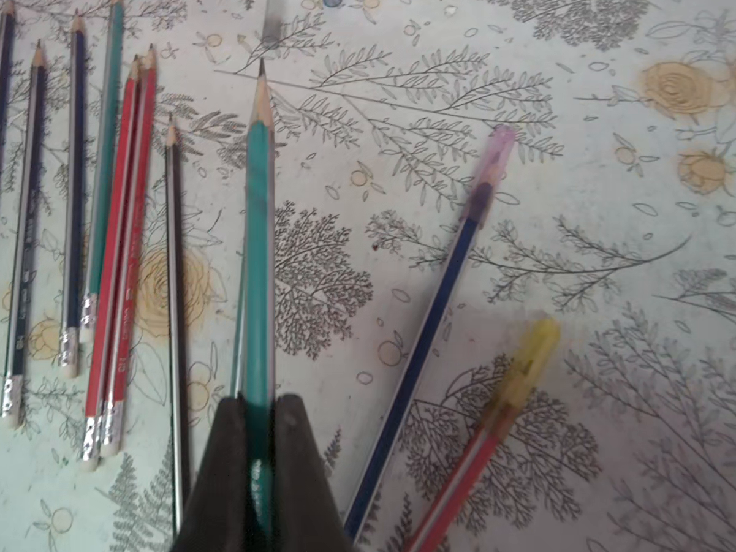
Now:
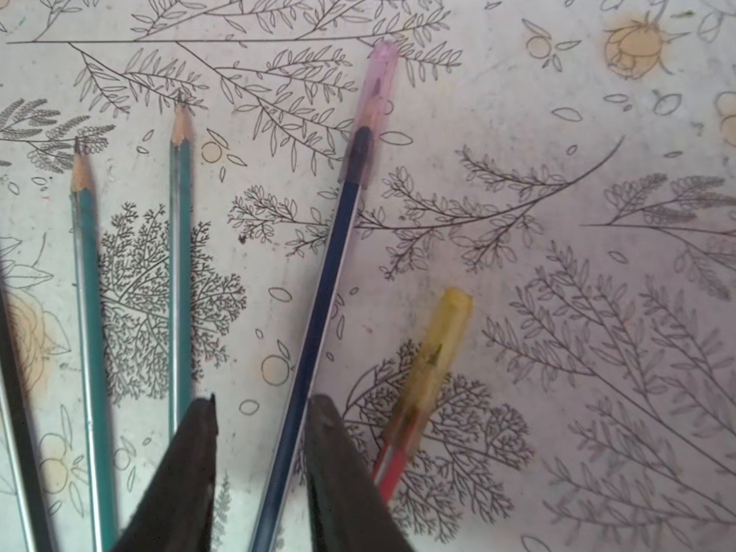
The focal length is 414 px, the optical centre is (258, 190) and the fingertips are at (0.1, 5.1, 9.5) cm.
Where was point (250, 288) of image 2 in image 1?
[377, 285]
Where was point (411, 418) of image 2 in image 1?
[505, 412]
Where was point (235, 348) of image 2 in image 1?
[358, 329]
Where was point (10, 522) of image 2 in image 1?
[156, 425]
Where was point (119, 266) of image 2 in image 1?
[274, 246]
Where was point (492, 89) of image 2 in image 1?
[586, 178]
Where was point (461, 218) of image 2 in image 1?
[554, 269]
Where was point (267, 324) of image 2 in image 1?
[387, 316]
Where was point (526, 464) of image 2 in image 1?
[594, 478]
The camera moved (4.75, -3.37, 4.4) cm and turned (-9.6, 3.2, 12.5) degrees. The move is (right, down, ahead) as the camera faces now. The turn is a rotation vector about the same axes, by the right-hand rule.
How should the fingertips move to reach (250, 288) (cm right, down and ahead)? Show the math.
Match in image 1: (377, 285)
Lens distortion: small
Without the rotation = (377, 285) rotated by (9.6, -3.2, -12.5) degrees = (360, 189)
Parallax in x = 360 - 250 = 110 px
Pixels from centre = 360 - 258 = 102 px
Depth = (focal length * move right - pixels from centre * move ahead) / parallax = (414 * 4.75 - 102 * 4.4) / 110 = (1966.5 - 448.8) / 110 = 1517.7 / 110 = 13.8 cm
Right of the camera ≈ -0.3 cm
Down from the camera ≈ 3.0 cm
From the fingertips = (right, down, depth) - fingertips = (-0.3, 3.0, 13.8) - (0.1, 5.1, 9.5) = (-0.4, -2.1, 4.3) cm
If I closed now, would that point be between the fingertips? no
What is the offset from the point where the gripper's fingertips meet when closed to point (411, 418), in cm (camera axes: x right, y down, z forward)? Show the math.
Match in image 1: (505, 412)
Lens distortion: small
Without the rotation = (505, 412) rotated by (9.6, -3.2, -12.5) degrees = (492, 275)
Parallax in y = 275 - 418 = -143 px
Pixels from centre = 275 - 190 = 85 px
Depth = (focal length * move down - pixels from centre * move ahead) / parallax = (414 * (-3.37) - 85 * 4.4) / (-143) = (-1395.18 - 374) / (-143) = -1769.18 / (-143) = 12.4 cm
Right of the camera ≈ 4.6 cm
Down from the camera ≈ 6.4 cm
From the fingertips = (right, down, depth) - fingertips = (4.6, 6.4, 12.4) - (0.1, 5.1, 9.5) = (4.5, 1.3, 2.9) cm
If I closed now, would that point be between the fingertips? no
